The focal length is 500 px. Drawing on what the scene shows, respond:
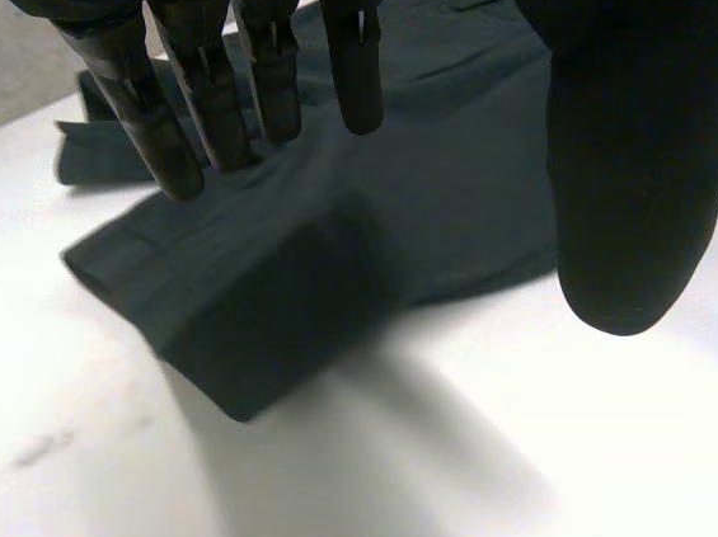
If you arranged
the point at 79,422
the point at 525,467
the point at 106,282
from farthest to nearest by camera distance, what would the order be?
the point at 106,282
the point at 79,422
the point at 525,467

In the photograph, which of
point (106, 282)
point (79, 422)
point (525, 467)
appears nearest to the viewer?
point (525, 467)

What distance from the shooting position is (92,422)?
232 millimetres

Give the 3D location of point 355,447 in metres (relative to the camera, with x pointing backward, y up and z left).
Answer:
(-0.197, -0.071, 0.002)

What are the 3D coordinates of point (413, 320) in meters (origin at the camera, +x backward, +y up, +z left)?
(-0.236, -0.025, -0.026)

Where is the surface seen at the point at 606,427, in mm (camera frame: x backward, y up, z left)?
(-185, -60, -93)

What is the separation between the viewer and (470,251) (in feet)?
0.868

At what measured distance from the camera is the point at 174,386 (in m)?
0.238

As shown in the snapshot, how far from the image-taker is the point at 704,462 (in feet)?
0.560

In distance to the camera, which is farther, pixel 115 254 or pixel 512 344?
pixel 115 254

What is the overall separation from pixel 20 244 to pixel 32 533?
24.7 centimetres

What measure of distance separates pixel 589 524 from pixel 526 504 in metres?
0.020

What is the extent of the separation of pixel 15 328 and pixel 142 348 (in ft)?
0.331

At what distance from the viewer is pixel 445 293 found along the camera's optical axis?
24.5 centimetres

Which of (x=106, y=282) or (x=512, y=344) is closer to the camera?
(x=512, y=344)

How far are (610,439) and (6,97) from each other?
29.39 inches

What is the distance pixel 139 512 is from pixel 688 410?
0.706 feet

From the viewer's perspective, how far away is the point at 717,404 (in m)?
0.183

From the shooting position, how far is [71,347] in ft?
0.895

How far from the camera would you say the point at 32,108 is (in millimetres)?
642

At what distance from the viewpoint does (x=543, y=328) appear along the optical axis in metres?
0.219

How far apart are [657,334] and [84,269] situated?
1.046 feet

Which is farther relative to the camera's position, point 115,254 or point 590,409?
point 115,254
